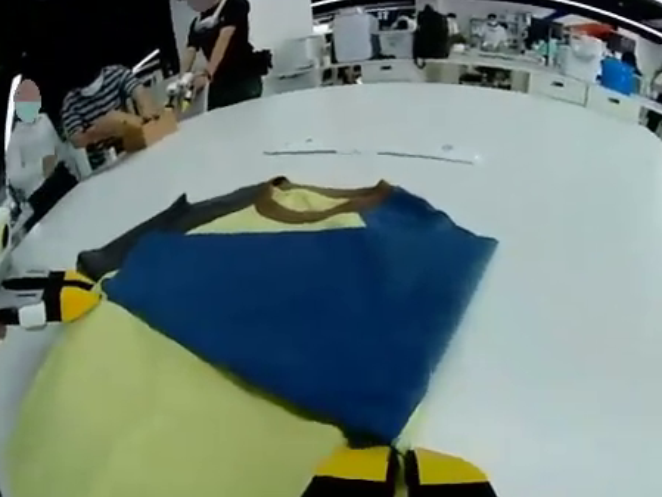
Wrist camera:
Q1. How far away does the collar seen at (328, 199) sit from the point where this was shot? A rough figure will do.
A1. 27 centimeters

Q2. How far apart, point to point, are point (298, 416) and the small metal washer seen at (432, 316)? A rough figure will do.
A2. No small metal washer in view, so I can't say.

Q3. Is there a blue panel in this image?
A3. yes

